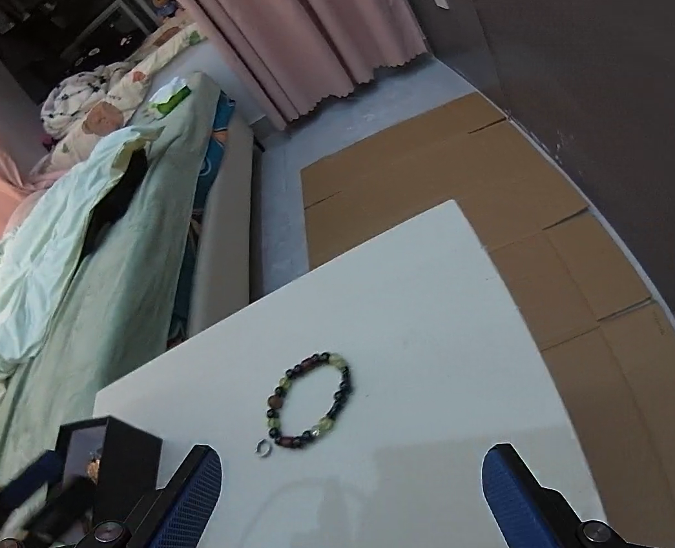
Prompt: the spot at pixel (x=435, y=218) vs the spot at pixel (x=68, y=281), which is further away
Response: the spot at pixel (x=68, y=281)

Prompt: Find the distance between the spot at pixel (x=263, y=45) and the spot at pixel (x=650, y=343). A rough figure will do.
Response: 150 centimetres

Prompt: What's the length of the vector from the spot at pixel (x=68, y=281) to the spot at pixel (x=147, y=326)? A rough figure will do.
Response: 29 centimetres

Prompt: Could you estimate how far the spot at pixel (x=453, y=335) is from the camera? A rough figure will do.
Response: 23 centimetres

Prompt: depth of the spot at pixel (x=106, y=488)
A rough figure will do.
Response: 23 centimetres

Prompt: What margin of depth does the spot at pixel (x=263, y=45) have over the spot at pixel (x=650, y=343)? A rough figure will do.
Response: 80 centimetres

